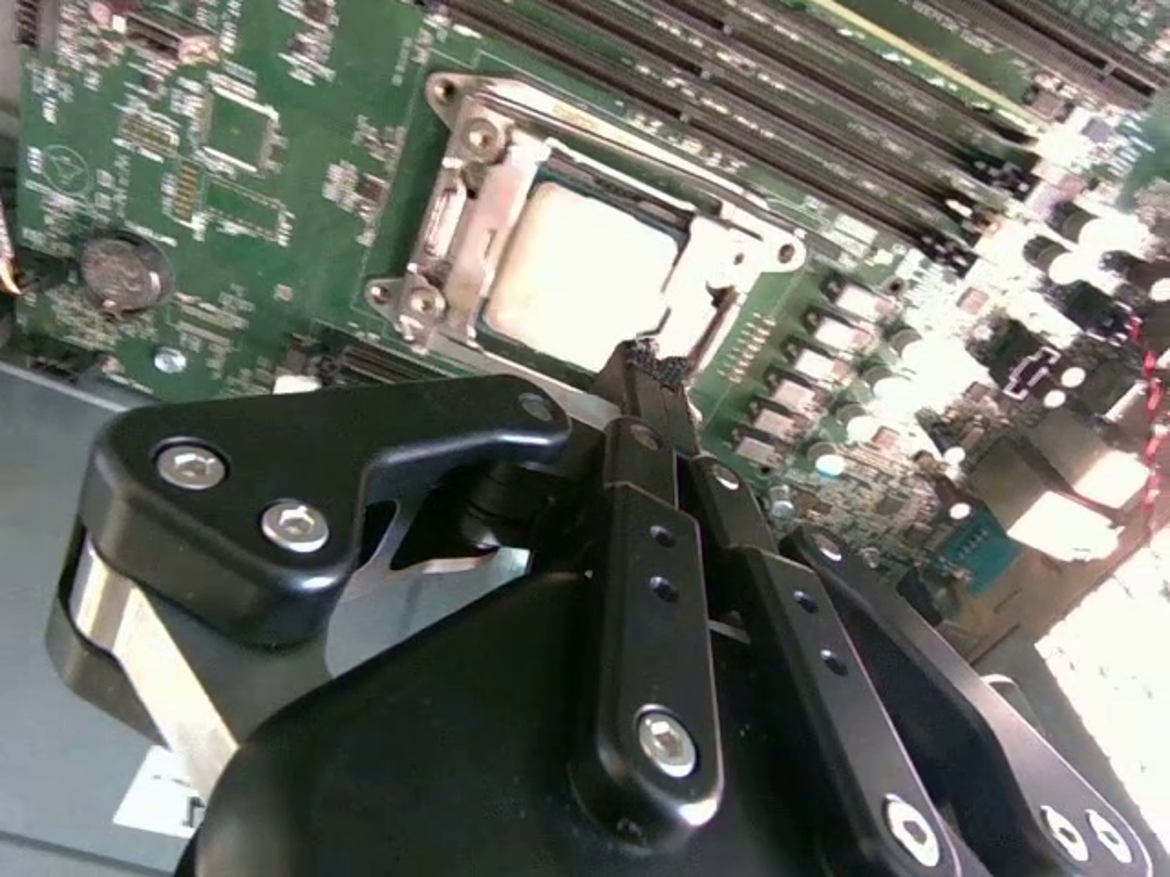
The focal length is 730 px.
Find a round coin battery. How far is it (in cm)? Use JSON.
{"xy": [121, 273], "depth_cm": 19.3}
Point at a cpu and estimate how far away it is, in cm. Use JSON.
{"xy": [576, 274], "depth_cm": 18.6}
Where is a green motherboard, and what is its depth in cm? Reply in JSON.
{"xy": [240, 165], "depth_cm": 18.3}
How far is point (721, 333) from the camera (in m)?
0.195
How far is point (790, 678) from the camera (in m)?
0.080
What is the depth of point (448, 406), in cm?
10.3
